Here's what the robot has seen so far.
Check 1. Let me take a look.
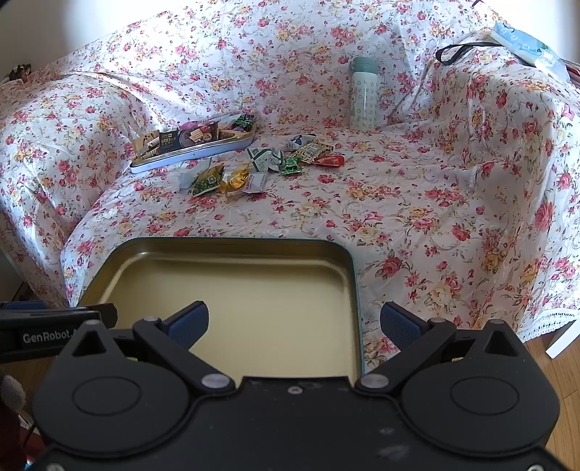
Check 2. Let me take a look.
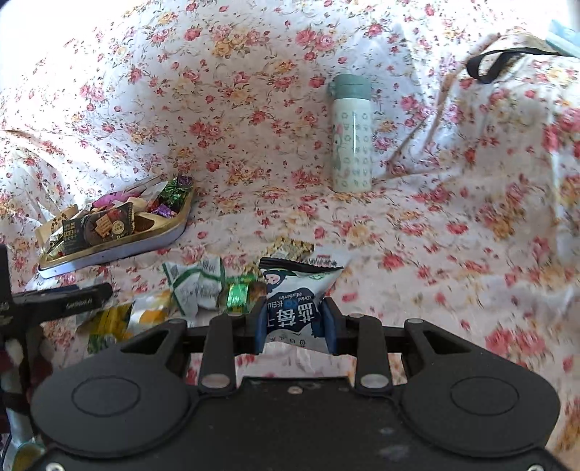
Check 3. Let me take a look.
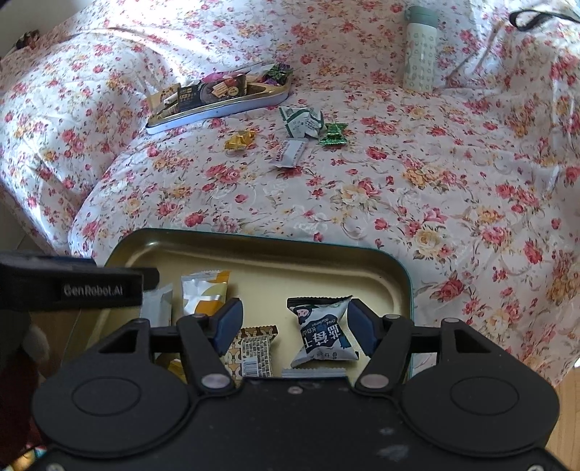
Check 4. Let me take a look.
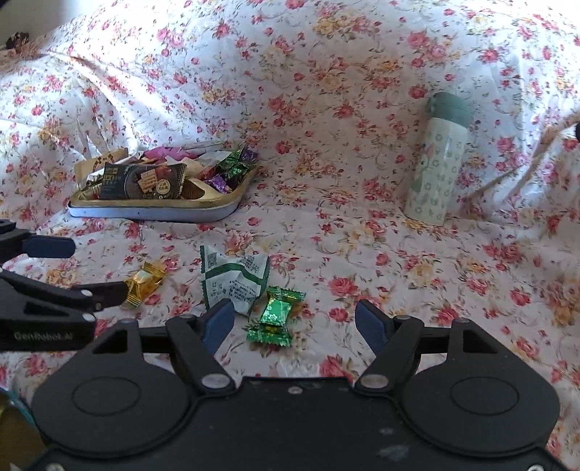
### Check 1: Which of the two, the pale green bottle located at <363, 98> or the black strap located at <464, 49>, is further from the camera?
Between the pale green bottle located at <363, 98> and the black strap located at <464, 49>, the object deeper in the scene is the pale green bottle.

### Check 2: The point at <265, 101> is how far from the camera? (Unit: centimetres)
The range from the camera to the point at <265, 101> is 39.5 cm.

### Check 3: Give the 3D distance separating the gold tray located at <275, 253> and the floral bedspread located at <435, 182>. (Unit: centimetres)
The gold tray located at <275, 253> and the floral bedspread located at <435, 182> are 19.1 cm apart.

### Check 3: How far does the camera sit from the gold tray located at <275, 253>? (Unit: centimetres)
The distance between the lens and the gold tray located at <275, 253> is 24.8 cm.

